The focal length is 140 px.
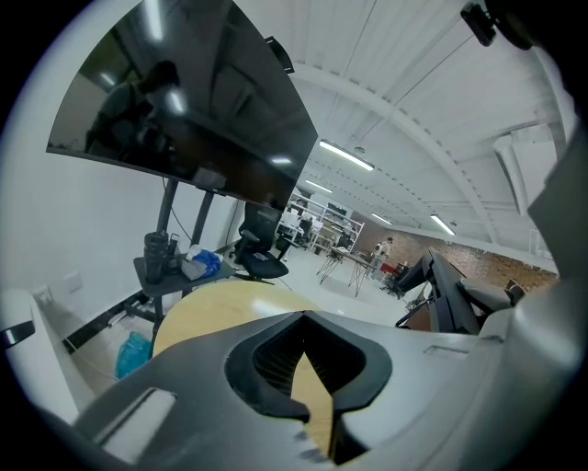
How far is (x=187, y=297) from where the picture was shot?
0.303 metres

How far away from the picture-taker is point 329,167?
381.2cm

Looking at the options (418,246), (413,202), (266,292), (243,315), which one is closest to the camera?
(243,315)

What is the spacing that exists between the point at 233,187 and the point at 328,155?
131.04 inches

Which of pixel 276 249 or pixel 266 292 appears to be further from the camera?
pixel 276 249

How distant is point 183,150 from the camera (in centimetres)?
33.4

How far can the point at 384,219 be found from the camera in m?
4.301

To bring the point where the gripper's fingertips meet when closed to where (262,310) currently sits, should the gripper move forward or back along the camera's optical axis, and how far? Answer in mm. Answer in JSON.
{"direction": "forward", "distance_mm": 294}

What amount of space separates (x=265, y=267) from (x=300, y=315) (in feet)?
4.044

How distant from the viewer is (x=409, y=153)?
1.722 meters

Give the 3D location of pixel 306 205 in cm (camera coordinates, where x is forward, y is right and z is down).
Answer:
(431.4, 30.8, -96.1)

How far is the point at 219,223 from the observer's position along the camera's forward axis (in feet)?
5.082

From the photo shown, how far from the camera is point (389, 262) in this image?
13.322 feet

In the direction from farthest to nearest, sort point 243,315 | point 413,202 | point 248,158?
point 413,202, point 248,158, point 243,315

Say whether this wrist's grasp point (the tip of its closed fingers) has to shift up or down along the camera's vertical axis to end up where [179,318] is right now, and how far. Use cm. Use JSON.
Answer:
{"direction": "down", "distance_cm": 14.1}

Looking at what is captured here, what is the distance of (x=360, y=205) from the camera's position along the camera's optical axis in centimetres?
440.4

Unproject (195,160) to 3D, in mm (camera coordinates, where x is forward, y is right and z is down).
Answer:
(387, -357, -265)

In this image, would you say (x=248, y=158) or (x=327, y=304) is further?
(x=327, y=304)

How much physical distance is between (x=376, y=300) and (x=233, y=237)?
3172 mm

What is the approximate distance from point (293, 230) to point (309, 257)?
1118 millimetres

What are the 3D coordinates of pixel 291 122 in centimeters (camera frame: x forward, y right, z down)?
(65.5, -2.8, -64.1)

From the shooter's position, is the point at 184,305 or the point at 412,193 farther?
the point at 412,193

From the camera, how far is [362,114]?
5.001 feet

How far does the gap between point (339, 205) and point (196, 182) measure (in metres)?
4.480

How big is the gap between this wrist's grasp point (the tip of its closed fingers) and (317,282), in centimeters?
248.1

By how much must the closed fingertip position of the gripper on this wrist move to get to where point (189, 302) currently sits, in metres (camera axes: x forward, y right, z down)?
(0.184, -0.293, 0.124)

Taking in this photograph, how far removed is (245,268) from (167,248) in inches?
30.49
